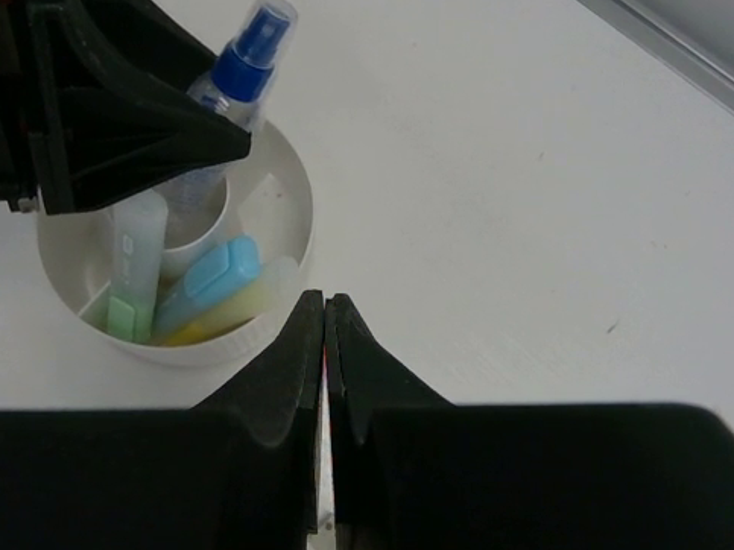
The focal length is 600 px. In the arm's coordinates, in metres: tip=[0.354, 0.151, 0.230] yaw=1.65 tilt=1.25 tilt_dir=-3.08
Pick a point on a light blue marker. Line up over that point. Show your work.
Light blue marker: pixel (224, 271)
Where the gripper would land: (310, 406)
Error right in the image: about -0.041 m
Error up in the image: about 0.047 m
Image right, in the arm's axes = (cos(yaw), sin(yaw)) = (cos(1.65), sin(1.65)) = (-0.079, 0.997)
Image up, in the arm's axes = (-sin(yaw), cos(yaw)) = (-0.997, -0.079)
Move = error right * image right + error up * image up = -0.041 * (-0.079, 0.997) + 0.047 * (-0.997, -0.079) = (-0.044, -0.045) m
Target = tip + move = (0.354, 0.151) + (-0.044, -0.045) = (0.310, 0.106) m
Length of the move = sqrt((-0.044)^2 + (-0.045)^2) = 0.063 m
Lined up before the move (within 0.02 m)? 0.063 >= 0.02, so no
